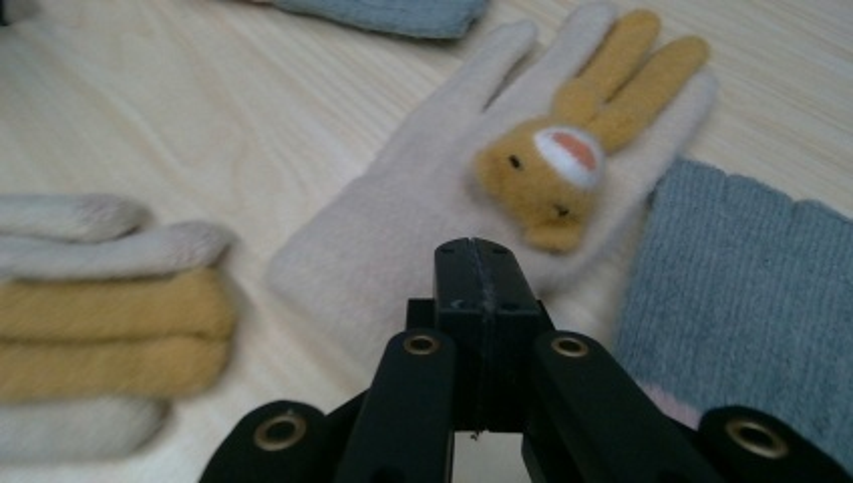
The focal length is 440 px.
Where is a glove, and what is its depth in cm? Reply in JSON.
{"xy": [117, 314], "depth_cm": 13.0}
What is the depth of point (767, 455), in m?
0.050
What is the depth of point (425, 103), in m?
0.186
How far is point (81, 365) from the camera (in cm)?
12.4
